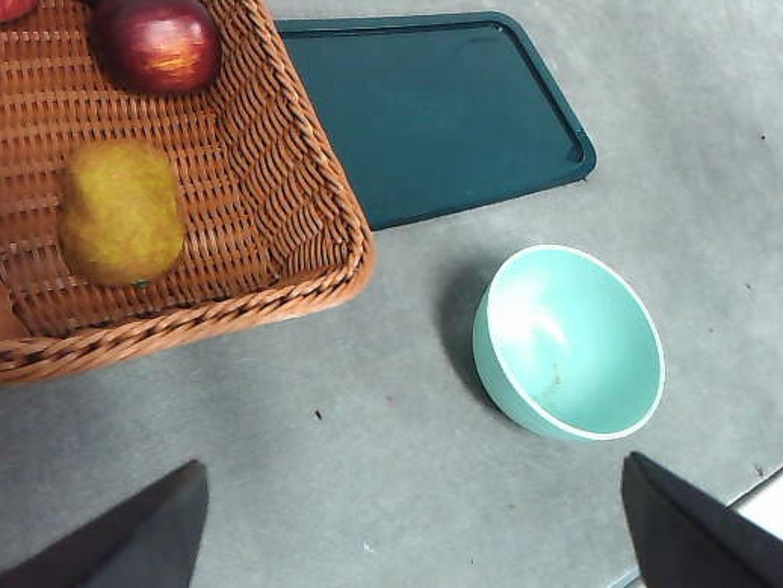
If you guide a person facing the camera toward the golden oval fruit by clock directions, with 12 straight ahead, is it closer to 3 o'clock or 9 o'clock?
3 o'clock

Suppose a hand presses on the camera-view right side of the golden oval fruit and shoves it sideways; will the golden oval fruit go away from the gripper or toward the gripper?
away from the gripper

